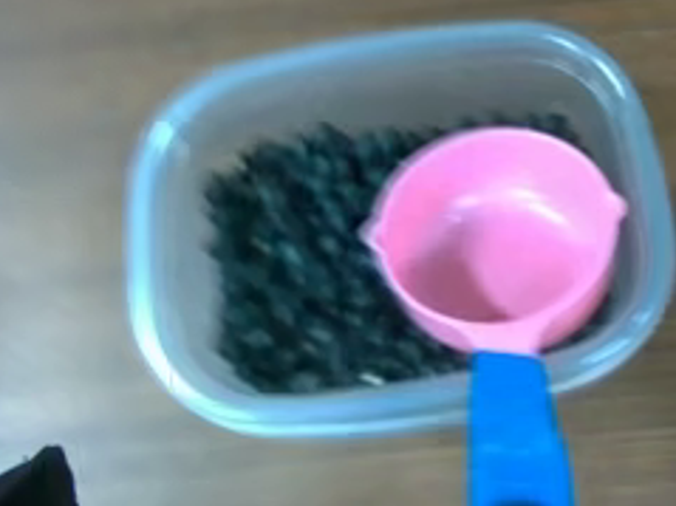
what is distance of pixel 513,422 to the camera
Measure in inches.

9.4

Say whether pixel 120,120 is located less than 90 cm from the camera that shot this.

Yes.

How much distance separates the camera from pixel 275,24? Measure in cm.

38.7

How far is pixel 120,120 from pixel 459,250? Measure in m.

0.159

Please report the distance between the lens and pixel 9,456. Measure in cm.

36.0

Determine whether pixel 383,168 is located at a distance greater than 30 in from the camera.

No.

